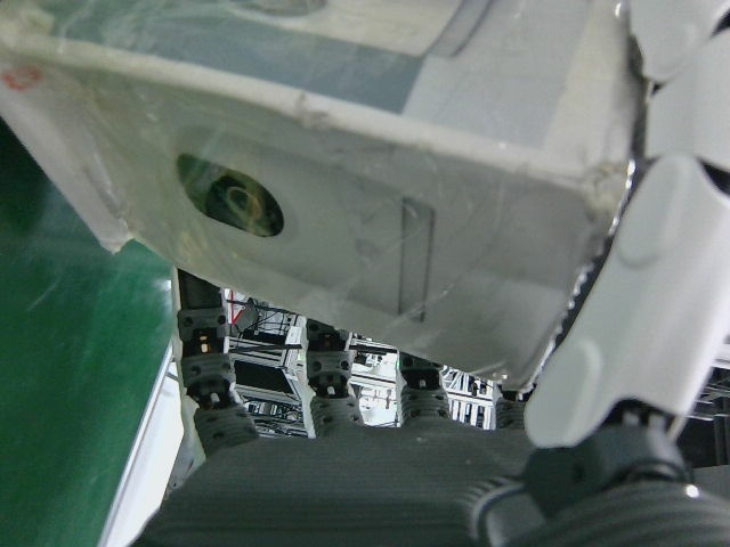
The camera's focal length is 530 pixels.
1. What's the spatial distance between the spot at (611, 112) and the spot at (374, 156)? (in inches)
Roughly 1.5 in.
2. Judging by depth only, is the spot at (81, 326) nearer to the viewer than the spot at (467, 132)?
No.
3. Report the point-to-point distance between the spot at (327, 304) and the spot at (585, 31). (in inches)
Roughly 3.1 in.
